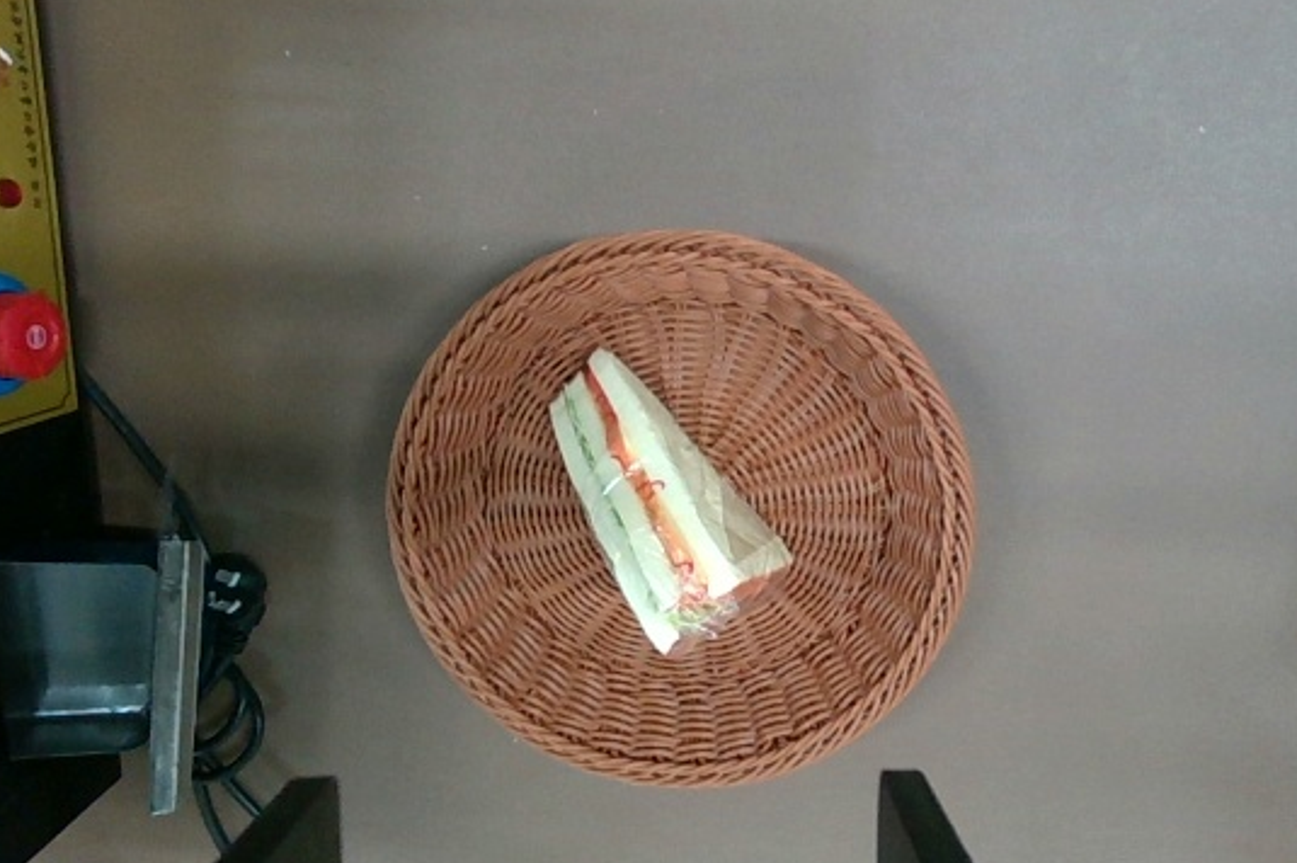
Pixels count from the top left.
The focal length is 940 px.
How far away does the basket sit from the point where this was shot? In centimetres, please. Answer in a sentence.
Answer:
The depth of the basket is 49.3 cm.
In this image, is the basket narrower than 20 cm?
Answer:
No.
